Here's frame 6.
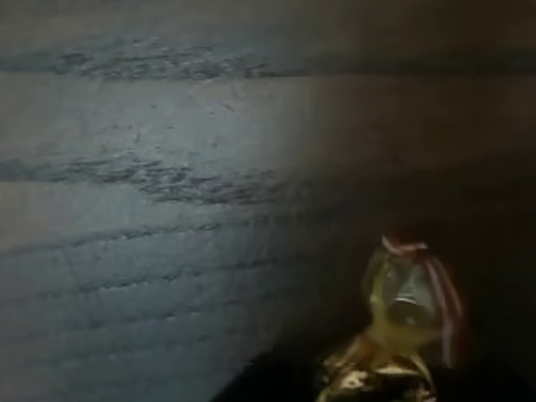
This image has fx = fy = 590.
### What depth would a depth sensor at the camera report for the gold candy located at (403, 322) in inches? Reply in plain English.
The camera is 3.5 in from the gold candy located at (403, 322).

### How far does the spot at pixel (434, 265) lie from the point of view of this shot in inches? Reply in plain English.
Roughly 3.7 in from the viewpoint.

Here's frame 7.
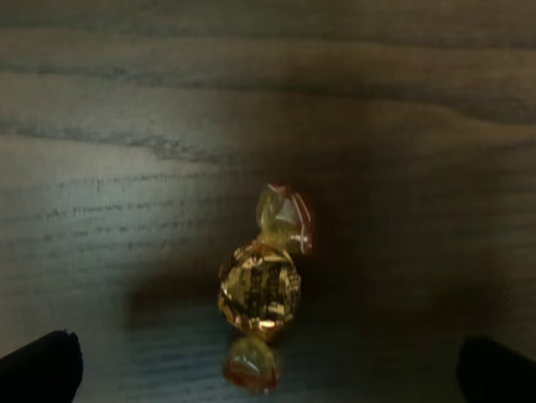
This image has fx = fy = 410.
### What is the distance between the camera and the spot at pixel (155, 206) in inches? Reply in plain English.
Somewhere near 4.6 in.

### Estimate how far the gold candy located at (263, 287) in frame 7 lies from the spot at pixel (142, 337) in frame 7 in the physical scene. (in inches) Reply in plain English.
~1.7 in

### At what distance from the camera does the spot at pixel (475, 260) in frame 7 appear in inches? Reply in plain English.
4.7 in, roughly.

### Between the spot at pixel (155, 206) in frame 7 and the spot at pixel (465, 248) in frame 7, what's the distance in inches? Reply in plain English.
My estimate is 3.6 in.

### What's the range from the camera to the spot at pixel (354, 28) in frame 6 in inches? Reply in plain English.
Roughly 3.7 in from the viewpoint.

